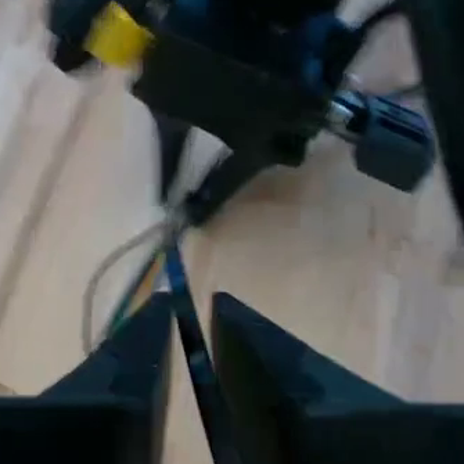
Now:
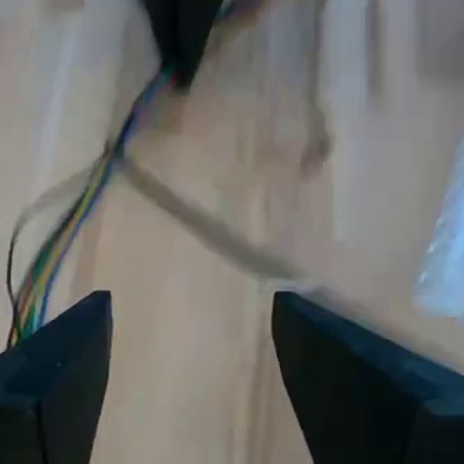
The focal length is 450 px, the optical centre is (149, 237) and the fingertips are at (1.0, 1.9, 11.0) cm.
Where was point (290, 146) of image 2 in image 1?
[432, 243]
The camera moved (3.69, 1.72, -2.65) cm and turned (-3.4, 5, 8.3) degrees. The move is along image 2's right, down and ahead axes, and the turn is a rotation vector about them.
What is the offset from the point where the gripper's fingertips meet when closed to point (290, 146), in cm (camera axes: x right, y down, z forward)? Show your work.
Match in image 1: (432, 243)
Lens distortion: small
Corrected for the turn = (432, 243) rotated by (3.4, -5, -8.3) degrees = (377, 180)
Parallax in x = 377 − 290 = 87 px
Pixels from centre = 377 − 149 = 228 px
Depth = (focal length × move right − pixels from centre × move ahead) ÷ parallax = (450 × 3.69 − 228 × (-2.65)) ÷ 87 = (1660.5 − (-604.2)) ÷ 87 = 2264.7 ÷ 87 = 26.0 cm
Right of the camera = (x − centre x) × depth ÷ focal length = (290 − 149) × 26.0 ÷ 450 = 8.1 cm
Down from the camera = (y − centre y) × depth ÷ focal length = (146 − 237) × 26.0 ÷ 450 = -5.3 cm
From the fingertips = (right, down, depth) − fingertips = (8.1, -5.3, 26.0) − (1.0, 1.9, 11.0) = (7.1, -7.2, 15.0) cm
Between the fingers? no
